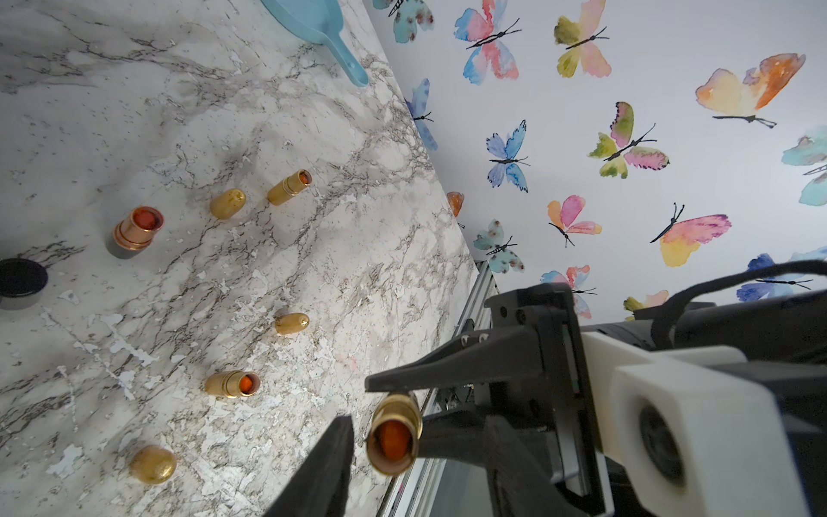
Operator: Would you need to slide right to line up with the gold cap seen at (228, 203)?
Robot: Nope
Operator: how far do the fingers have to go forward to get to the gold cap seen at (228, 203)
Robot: About 19.0 cm along the axis.
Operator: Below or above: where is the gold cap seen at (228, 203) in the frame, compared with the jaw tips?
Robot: In the frame, the gold cap seen at (228, 203) is above the jaw tips.
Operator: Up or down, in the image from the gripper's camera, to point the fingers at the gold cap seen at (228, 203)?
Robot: Direction: up.
